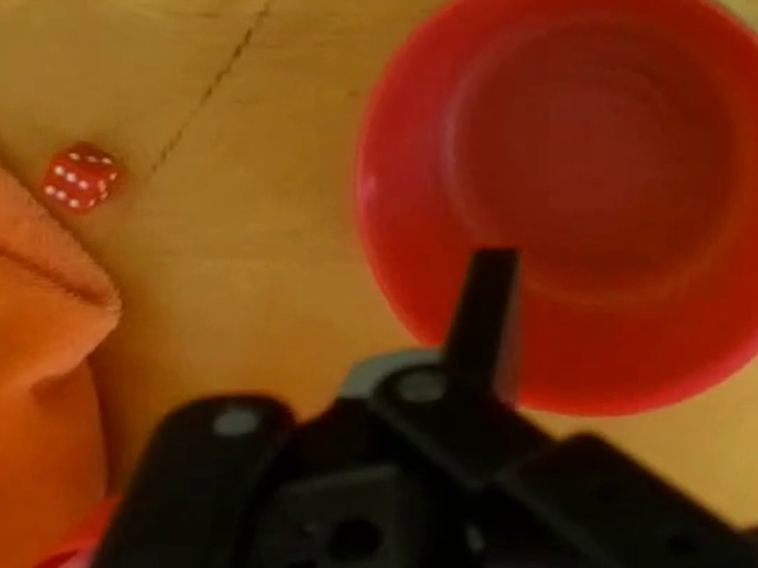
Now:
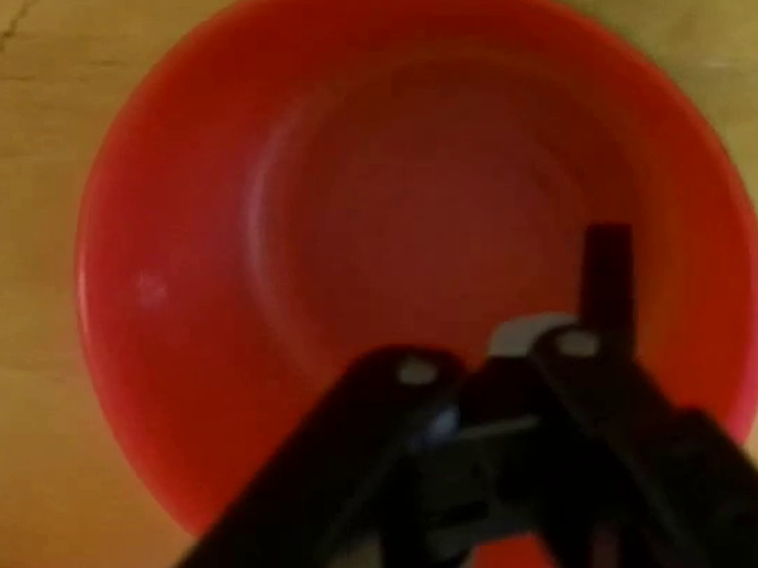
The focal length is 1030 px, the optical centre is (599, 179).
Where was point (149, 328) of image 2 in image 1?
[393, 217]
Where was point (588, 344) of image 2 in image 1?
on the gripper
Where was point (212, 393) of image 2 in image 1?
[432, 263]
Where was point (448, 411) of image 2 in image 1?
on the gripper
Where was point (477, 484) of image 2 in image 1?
on the gripper
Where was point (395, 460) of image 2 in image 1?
on the gripper
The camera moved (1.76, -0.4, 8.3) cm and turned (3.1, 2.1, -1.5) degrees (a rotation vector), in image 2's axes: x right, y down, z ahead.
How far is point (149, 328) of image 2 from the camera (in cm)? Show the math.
Match in image 1: (393, 217)
Lens distortion: small
Without the rotation = (393, 217) rotated by (-3.1, -2.1, 1.5) degrees = (351, 268)
Parallax in x = 351 - 149 = 202 px
Pixels from centre = 351 - 599 = -248 px
Depth = (focal length * move right - pixels from centre * move ahead) / parallax = (1030 * 1.76 - (-248) * 8.3) / 202 = (1812.8 - (-2058.4)) / 202 = 3871.2 / 202 = 19.2 cm
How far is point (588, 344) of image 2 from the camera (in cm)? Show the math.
Match in image 1: it moves with the camera, so can't triangulate
Depth ≈ 12.3 cm
